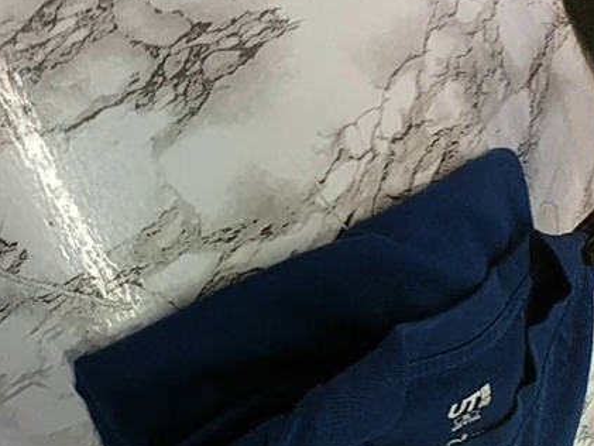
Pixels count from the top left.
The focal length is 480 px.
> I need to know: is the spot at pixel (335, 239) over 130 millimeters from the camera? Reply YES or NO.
YES
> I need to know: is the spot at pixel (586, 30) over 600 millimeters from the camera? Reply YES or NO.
NO
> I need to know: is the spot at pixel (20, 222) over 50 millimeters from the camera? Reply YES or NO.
YES
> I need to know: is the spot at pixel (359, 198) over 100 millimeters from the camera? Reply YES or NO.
YES
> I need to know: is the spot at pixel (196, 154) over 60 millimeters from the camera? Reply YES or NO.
YES
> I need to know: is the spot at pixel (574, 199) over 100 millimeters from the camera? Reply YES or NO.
YES
